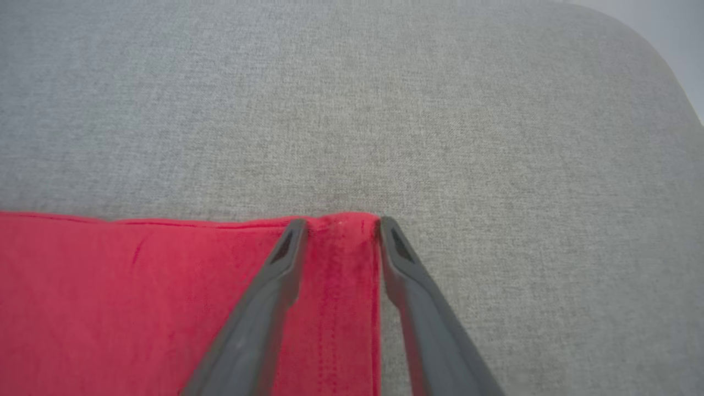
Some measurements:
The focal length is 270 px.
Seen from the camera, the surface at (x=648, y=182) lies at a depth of 5 inches.
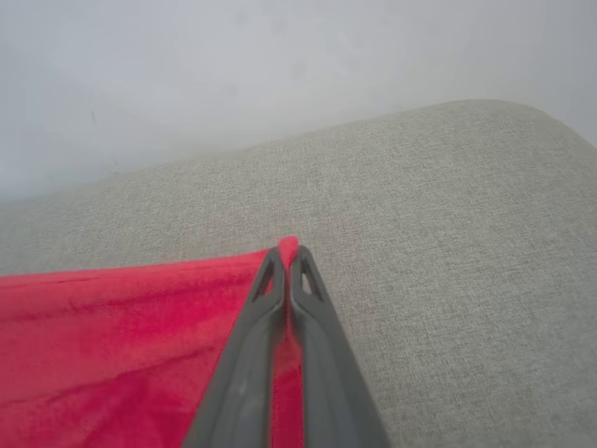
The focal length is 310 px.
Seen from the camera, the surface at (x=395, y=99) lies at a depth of 16 inches.
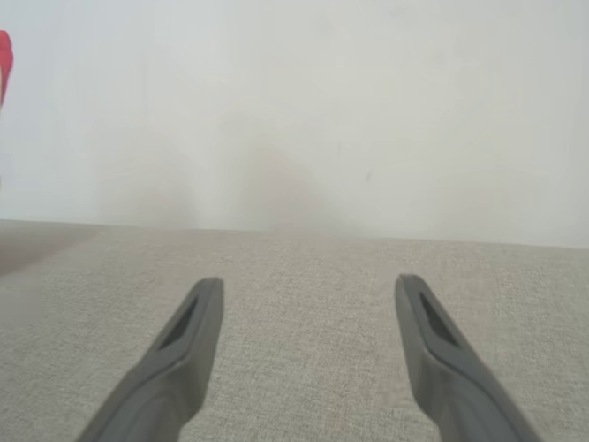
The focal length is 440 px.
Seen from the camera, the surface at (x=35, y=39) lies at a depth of 23 inches.
